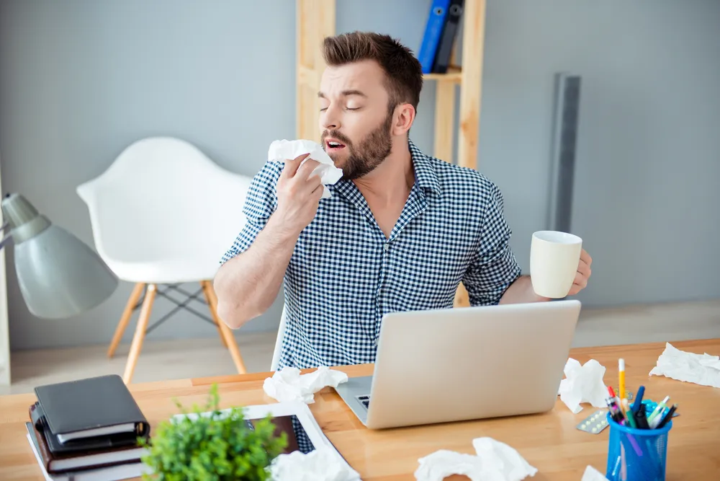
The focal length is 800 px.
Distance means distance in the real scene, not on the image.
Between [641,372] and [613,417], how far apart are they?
455 mm

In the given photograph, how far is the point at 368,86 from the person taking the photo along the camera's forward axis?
170 centimetres

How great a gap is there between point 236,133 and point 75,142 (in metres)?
0.61

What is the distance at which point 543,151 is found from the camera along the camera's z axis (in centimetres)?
360

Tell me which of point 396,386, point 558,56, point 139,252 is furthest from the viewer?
point 558,56

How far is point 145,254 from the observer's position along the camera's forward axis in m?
2.91

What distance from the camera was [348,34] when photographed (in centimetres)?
171

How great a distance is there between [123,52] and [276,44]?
0.59 metres

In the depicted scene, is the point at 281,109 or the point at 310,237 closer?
the point at 310,237

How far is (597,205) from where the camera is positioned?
3725 mm

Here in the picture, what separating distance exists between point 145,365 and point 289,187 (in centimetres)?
176

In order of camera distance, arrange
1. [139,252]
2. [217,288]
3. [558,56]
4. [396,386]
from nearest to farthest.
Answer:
1. [396,386]
2. [217,288]
3. [139,252]
4. [558,56]

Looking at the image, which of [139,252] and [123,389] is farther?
[139,252]

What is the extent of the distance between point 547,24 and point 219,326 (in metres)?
1.90

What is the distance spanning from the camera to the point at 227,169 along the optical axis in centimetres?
322

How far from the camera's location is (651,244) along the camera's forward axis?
12.6 feet

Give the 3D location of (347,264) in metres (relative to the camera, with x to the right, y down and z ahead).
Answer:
(-0.03, 0.05, 1.65)

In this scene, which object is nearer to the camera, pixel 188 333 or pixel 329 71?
pixel 329 71

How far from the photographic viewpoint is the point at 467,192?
1741mm

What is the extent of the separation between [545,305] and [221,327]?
77.4 inches

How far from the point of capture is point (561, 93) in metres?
3.51

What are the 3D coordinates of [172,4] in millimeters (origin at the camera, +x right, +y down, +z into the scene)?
(-708, -888, 3014)

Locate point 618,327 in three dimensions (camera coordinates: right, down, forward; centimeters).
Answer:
(114, 38, 352)
